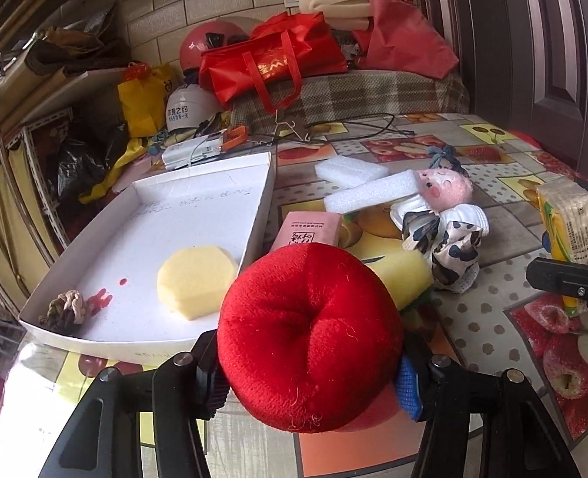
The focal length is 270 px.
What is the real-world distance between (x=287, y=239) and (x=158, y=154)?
2.380 ft

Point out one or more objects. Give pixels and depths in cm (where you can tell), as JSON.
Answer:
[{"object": "round yellow sponge", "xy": [196, 279], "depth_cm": 18.5}, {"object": "red plush apple", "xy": [309, 336], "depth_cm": 7.8}, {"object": "white box", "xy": [252, 225]}, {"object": "small knot", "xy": [64, 310]}]

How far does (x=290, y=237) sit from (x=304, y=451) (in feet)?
0.503

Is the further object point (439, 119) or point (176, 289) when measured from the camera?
point (439, 119)

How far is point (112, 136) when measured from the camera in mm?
734

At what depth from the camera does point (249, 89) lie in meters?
0.637

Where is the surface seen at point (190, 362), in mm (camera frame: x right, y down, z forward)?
(-33, 39, 74)

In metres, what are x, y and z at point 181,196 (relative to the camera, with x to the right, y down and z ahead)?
(-0.176, -0.066, 0.390)

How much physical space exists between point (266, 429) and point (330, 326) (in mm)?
94

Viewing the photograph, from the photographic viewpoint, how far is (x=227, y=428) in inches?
4.83

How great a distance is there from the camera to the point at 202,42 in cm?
64.0

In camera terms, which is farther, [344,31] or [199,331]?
[344,31]

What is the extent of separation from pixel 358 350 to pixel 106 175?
1.012 m

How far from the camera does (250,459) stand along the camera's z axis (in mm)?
106

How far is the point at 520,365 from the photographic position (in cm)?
11.1

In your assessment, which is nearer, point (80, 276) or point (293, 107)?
point (80, 276)

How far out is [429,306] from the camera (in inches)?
6.62

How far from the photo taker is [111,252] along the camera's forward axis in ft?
0.952
